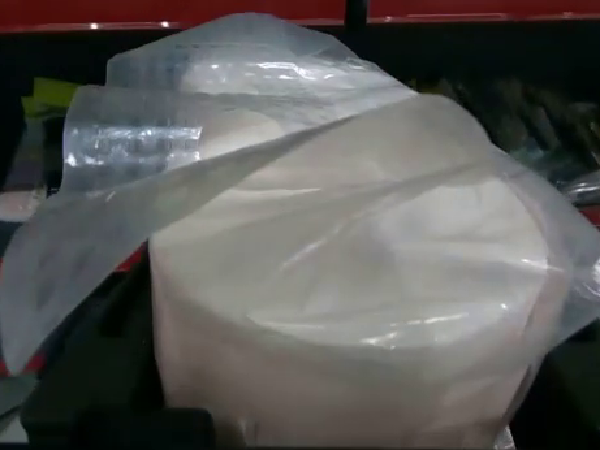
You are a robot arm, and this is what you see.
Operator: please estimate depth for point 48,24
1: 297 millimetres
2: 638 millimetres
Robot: 1
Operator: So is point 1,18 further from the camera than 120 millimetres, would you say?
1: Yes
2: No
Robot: 1
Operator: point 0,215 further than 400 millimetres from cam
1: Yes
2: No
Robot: 1
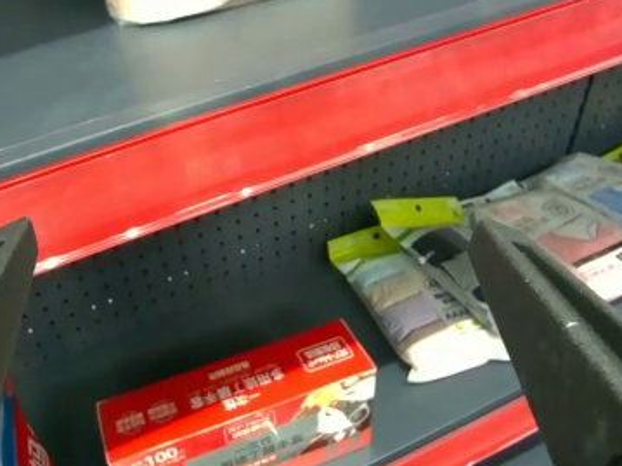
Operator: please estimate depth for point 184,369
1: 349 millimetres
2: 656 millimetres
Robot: 2
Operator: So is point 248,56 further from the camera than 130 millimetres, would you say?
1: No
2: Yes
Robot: 2
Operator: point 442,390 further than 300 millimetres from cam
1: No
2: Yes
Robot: 2
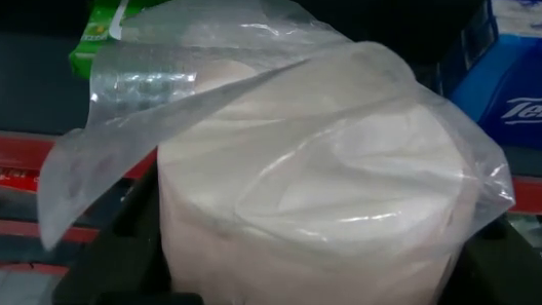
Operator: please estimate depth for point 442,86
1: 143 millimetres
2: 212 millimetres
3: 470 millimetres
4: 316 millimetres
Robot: 4
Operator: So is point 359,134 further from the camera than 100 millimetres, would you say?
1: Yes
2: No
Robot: 2
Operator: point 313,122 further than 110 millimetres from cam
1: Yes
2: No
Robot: 2
